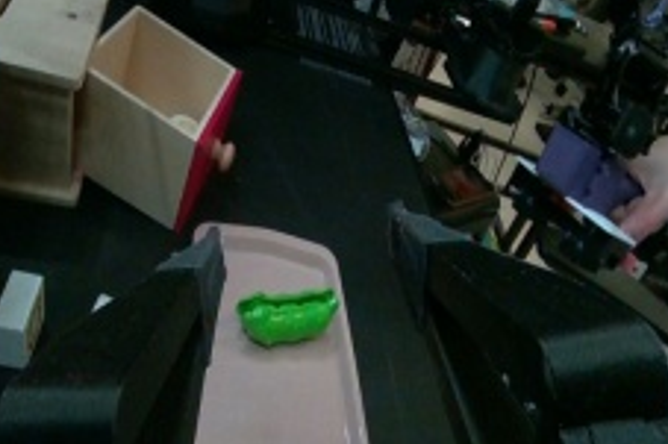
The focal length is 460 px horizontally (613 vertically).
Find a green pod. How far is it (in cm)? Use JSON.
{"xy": [289, 316], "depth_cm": 39.1}
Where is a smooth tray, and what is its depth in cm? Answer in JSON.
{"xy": [278, 421], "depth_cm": 36.3}
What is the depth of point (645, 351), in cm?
7.3
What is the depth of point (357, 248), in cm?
51.7
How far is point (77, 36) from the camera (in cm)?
39.4
